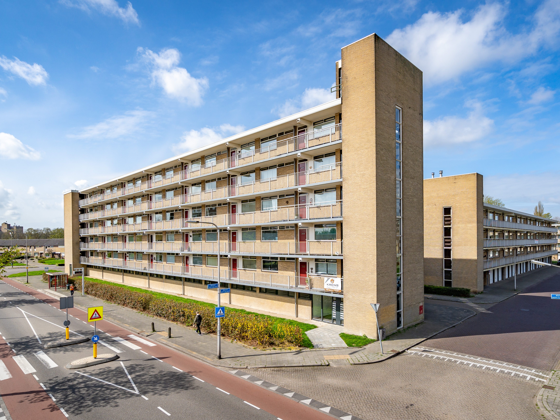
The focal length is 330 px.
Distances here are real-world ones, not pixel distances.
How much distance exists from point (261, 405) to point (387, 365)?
7.29 metres

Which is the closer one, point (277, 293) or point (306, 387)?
point (306, 387)

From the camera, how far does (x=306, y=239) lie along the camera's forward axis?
24.6 meters

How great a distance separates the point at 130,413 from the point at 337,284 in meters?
13.2

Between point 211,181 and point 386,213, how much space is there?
18736 mm

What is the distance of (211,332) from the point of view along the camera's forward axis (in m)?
22.8

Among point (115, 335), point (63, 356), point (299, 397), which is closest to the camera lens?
point (299, 397)

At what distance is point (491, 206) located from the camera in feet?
136

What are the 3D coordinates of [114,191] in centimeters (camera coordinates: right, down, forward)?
(-2501, -288, 5083)

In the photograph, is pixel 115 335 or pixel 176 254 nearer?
pixel 115 335

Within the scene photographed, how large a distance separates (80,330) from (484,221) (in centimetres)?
4215

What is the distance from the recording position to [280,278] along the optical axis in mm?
24867

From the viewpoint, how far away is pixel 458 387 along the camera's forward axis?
550 inches

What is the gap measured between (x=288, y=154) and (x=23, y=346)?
21494mm

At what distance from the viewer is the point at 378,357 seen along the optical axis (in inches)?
683

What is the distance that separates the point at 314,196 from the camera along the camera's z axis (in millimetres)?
24479

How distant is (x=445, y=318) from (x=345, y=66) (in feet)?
66.0

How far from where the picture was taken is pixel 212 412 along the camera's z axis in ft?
40.3

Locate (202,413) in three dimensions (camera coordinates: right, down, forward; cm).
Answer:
(-283, 745, 1220)

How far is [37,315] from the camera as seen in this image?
30970 millimetres

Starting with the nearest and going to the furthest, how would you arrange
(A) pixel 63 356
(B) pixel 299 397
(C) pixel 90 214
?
(B) pixel 299 397 → (A) pixel 63 356 → (C) pixel 90 214

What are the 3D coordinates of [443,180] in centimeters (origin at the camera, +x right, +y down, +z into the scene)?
(1895, -338, 3798)

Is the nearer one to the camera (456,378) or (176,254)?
(456,378)
